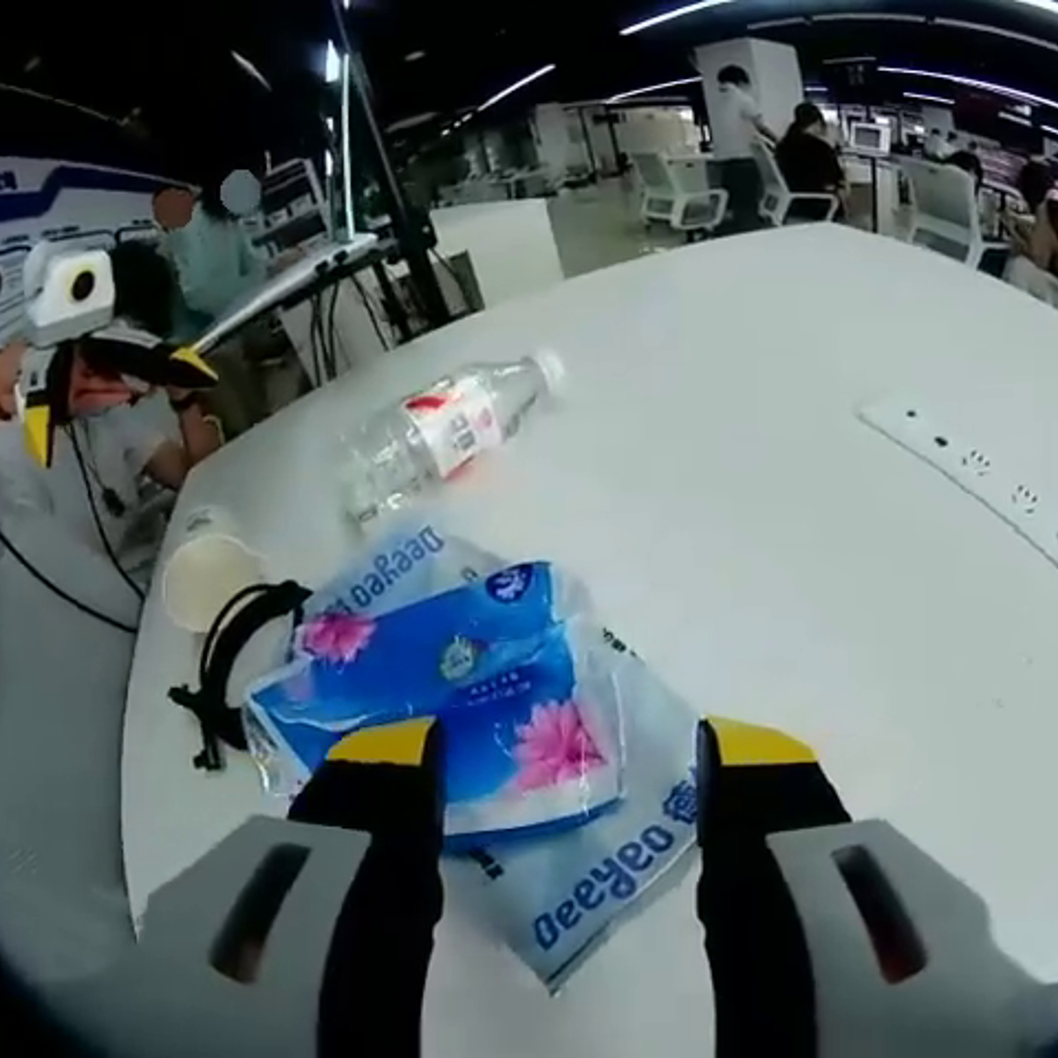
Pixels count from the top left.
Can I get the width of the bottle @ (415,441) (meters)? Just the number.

0.054

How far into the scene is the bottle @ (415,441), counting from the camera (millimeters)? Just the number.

271

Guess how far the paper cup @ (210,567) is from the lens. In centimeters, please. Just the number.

23.0

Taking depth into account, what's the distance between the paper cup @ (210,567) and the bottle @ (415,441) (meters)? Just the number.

0.157

